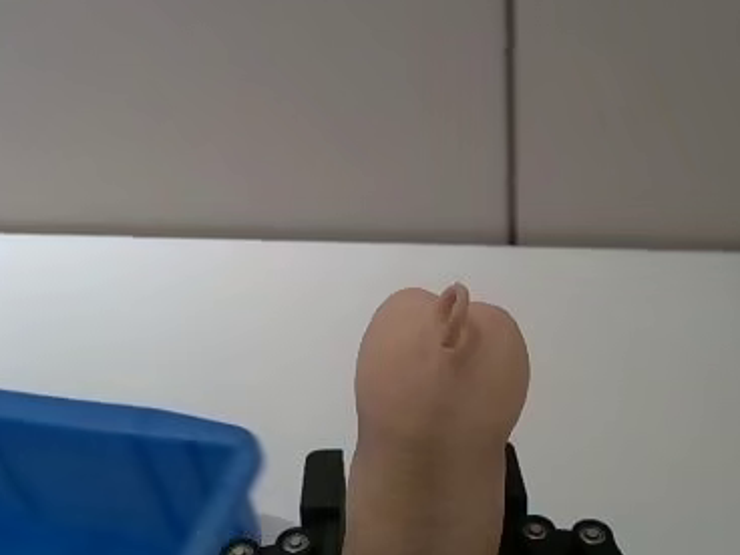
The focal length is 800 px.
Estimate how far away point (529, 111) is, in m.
0.444
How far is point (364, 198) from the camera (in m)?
0.502
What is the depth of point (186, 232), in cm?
54.8
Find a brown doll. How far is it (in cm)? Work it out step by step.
Pixel: (441, 375)
Edges: (355, 458), (503, 470)
Apparent size = sqrt((503 - 355)**2 + (470 - 458)**2) = 148 px
Real size ~ 2.7 cm
Depth = focal length * real size / apparent size = 800 * 2.7 / 148 = 14.6 cm
